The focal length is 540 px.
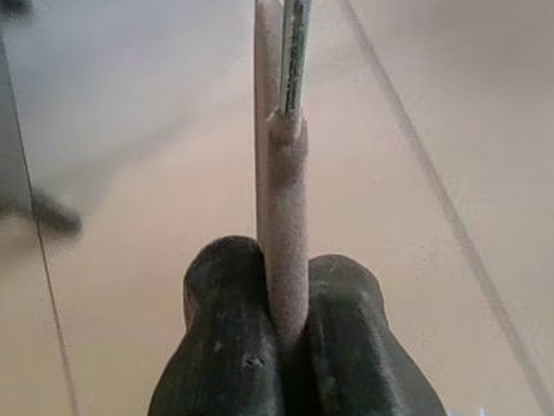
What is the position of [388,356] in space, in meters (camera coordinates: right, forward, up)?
(0.013, 0.066, -0.018)

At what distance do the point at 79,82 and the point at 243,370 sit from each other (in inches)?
36.81

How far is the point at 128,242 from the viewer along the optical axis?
2.631 feet

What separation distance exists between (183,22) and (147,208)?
32.6 centimetres

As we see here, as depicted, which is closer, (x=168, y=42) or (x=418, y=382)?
(x=418, y=382)

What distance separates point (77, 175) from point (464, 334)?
0.607m

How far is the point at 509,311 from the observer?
2.268 feet

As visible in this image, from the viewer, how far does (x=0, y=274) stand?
82.0 cm

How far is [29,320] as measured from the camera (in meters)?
0.791

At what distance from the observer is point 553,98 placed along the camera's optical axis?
2.653 feet

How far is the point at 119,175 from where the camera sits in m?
0.836

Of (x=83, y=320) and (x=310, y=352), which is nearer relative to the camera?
(x=310, y=352)

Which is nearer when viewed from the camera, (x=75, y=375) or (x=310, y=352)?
(x=310, y=352)

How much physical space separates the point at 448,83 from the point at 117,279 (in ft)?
1.840

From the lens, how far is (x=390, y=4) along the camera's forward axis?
2.823 ft

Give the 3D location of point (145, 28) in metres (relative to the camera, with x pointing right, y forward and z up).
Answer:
(-0.222, 0.911, 0.304)

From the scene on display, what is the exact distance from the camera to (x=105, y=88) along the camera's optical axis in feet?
2.918
